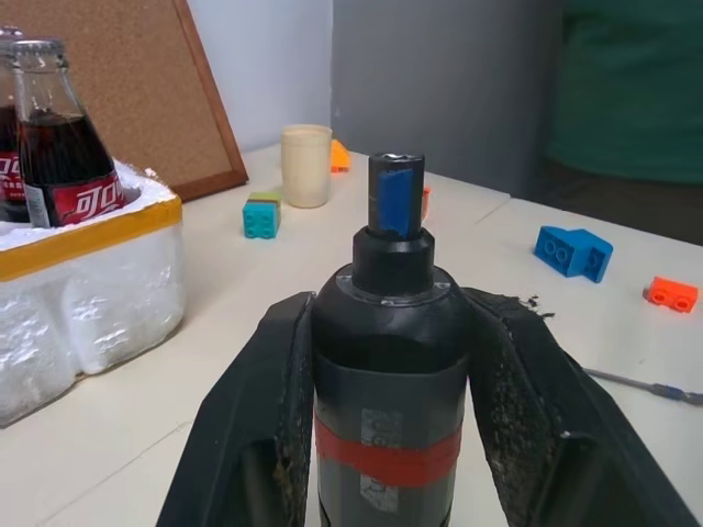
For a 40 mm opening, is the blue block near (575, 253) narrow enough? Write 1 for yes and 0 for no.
0
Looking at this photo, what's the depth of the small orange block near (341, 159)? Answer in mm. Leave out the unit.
641
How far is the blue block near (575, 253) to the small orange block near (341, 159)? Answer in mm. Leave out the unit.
365
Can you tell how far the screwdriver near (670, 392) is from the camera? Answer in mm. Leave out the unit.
266
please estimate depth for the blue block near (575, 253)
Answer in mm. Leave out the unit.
386
